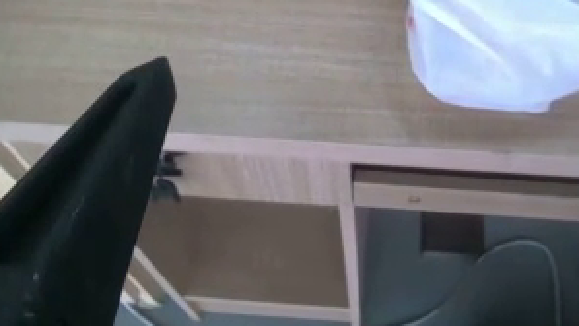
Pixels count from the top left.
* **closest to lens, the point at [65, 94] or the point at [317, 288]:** point at [65, 94]
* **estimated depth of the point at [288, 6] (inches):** 21.4
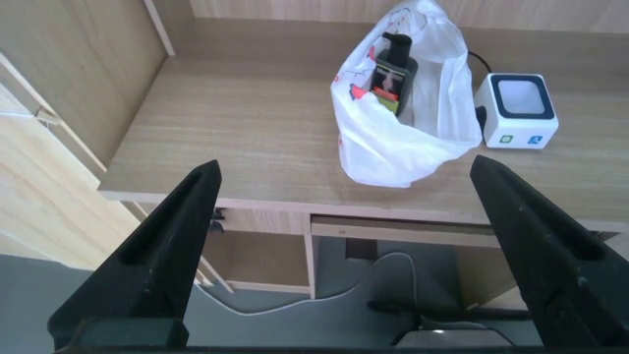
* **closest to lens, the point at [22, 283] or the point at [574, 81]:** point at [574, 81]
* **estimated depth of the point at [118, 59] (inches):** 21.3
